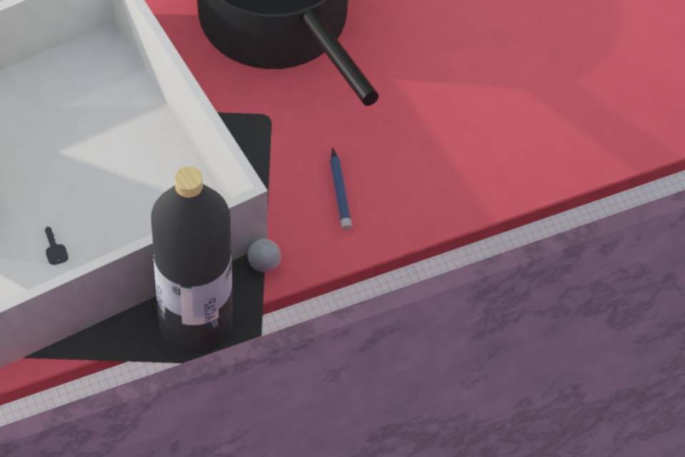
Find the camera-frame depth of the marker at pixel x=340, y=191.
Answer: ~2.92 meters
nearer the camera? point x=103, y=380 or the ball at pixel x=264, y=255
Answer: the ball at pixel x=264, y=255
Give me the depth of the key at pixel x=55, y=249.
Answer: ~2.87 meters
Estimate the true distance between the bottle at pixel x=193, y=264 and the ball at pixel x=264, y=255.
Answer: ~0.22 meters
